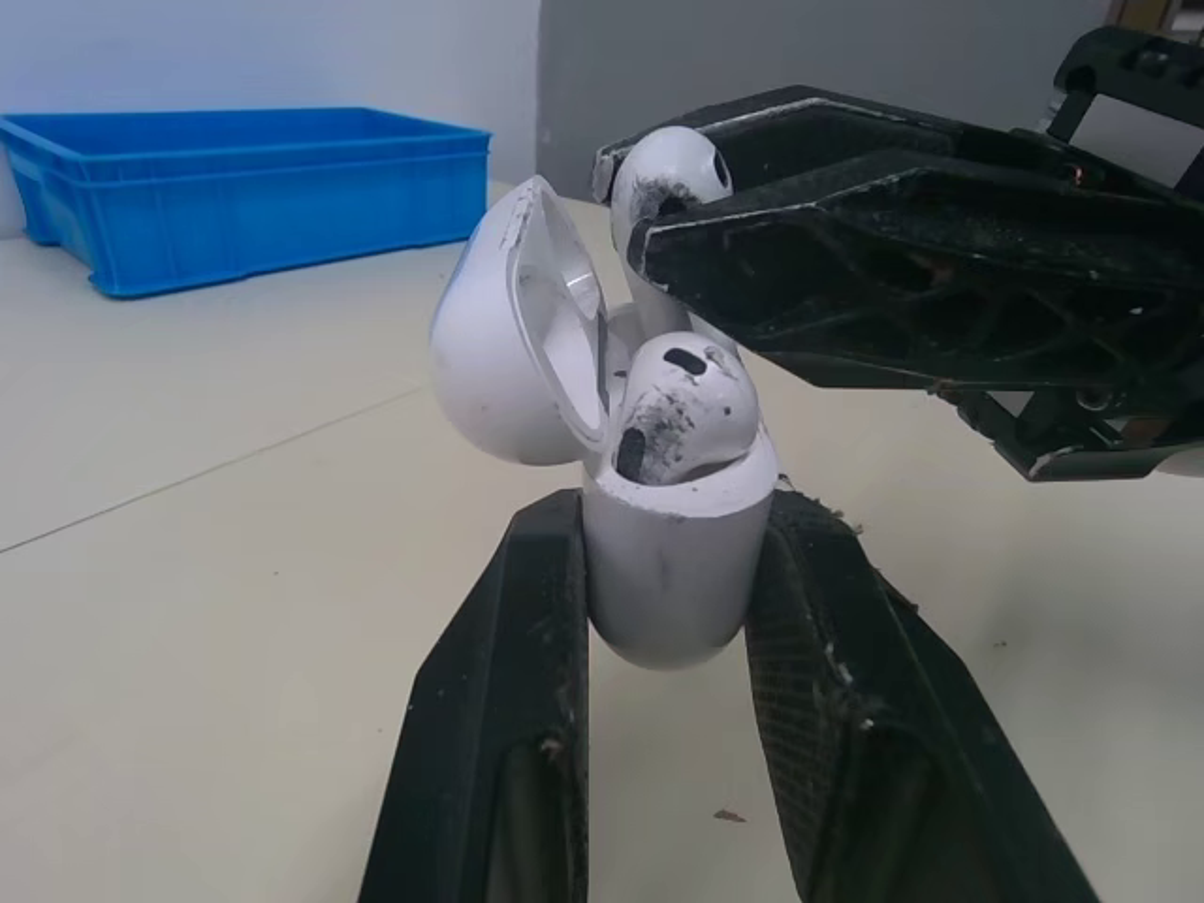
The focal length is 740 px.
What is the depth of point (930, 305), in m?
0.084
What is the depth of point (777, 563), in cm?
7.3
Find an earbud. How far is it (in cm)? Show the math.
Pixel: (691, 414)
Edge pixels: (681, 481), (700, 336)
Apparent span = √((700 - 681)² + (481 - 336)²) = 146 px
Physical span ≈ 1.5 cm
Depth = focal length × physical span / apparent span = 740 × 1.5 / 146 = 7.6 cm
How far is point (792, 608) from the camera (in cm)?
6.8
